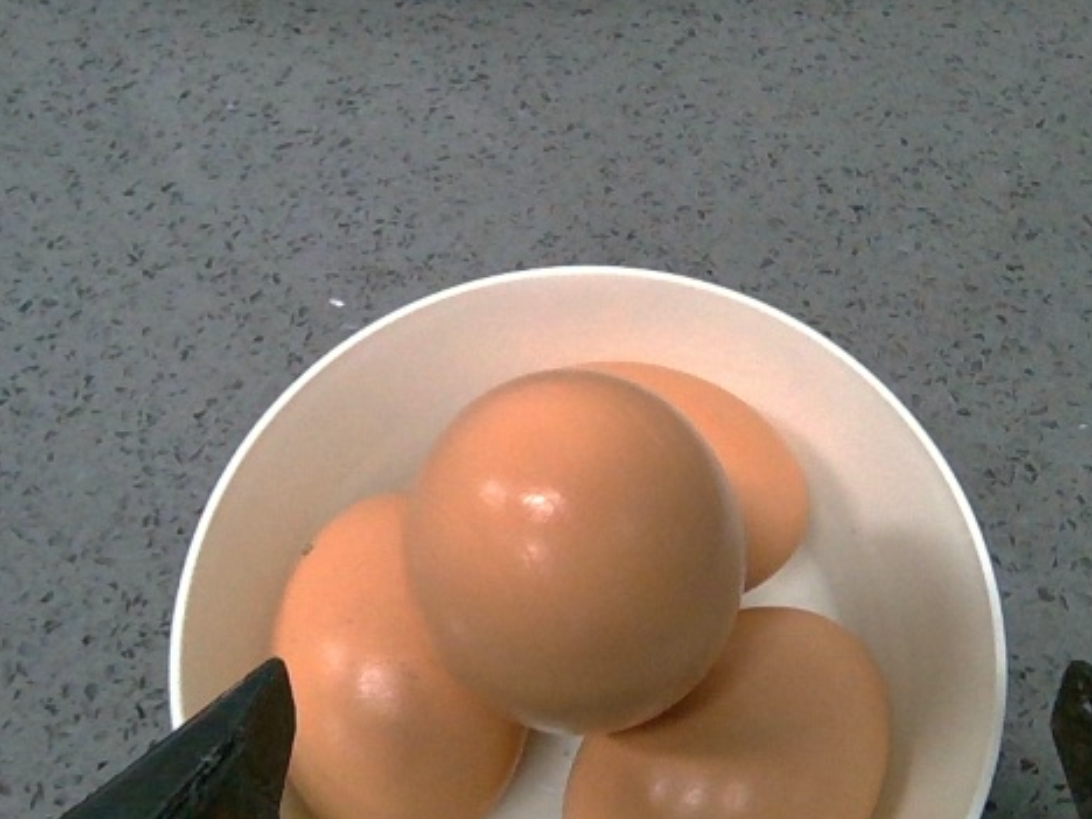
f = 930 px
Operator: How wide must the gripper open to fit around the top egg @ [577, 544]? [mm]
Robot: I'd estimate 39 mm.
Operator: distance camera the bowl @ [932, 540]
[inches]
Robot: Approximately 5.5 in.
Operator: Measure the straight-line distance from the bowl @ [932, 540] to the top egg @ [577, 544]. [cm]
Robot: The distance is about 6.7 cm.
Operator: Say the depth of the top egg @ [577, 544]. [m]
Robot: The camera is 0.100 m from the top egg @ [577, 544].
